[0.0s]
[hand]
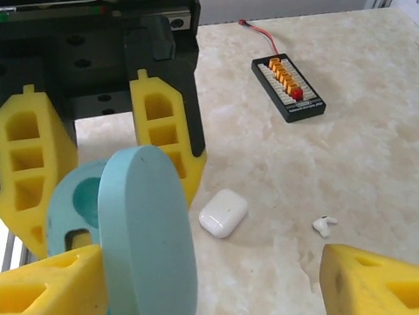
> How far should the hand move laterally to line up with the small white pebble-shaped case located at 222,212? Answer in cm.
1.0 cm right
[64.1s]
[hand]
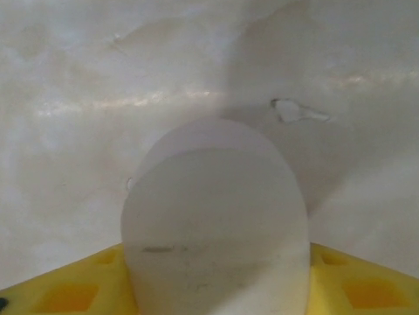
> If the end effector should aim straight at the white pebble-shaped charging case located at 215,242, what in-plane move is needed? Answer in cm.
0.1 cm left, 1.8 cm up
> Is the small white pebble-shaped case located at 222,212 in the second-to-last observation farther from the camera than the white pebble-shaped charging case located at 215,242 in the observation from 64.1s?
yes
